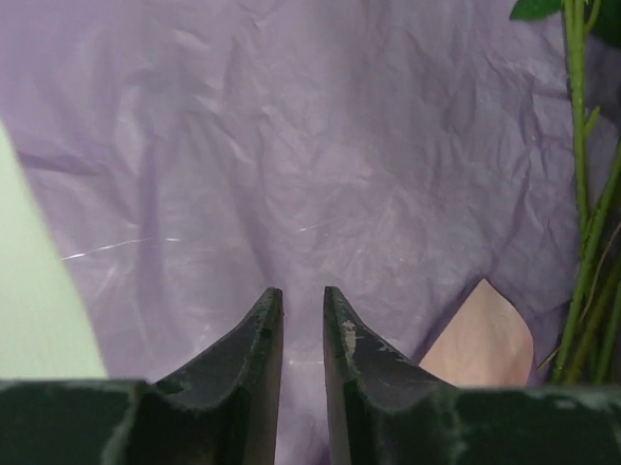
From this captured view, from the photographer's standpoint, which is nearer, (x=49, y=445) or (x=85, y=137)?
(x=49, y=445)

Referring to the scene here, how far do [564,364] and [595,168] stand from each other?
0.105 m

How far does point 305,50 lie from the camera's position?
0.231 meters

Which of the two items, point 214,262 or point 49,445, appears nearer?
point 49,445

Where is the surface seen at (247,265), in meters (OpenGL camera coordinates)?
(-0.032, -0.017, -0.227)

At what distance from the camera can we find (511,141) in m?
0.241

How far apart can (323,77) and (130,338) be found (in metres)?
0.162

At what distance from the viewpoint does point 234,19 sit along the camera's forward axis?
0.227 metres

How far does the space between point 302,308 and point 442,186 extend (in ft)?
0.315

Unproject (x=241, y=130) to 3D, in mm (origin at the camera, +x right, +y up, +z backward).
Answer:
(-34, 50, -226)

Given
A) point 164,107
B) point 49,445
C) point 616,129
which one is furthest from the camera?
point 616,129

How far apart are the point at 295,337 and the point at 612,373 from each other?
167 millimetres

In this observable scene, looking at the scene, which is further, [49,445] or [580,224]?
[580,224]

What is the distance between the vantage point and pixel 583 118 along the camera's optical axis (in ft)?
0.790

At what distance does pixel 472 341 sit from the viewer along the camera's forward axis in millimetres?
237

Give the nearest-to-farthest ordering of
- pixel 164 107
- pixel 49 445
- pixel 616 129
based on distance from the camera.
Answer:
1. pixel 49 445
2. pixel 164 107
3. pixel 616 129

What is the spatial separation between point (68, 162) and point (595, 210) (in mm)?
270

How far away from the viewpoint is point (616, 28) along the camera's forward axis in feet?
0.801

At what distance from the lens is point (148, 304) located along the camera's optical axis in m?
0.222

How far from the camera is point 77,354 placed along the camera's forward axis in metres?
0.224

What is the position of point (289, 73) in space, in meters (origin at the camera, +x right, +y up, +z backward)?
(-0.011, 0.080, -0.230)

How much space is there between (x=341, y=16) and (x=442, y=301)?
0.155 metres

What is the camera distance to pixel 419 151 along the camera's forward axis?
0.237m
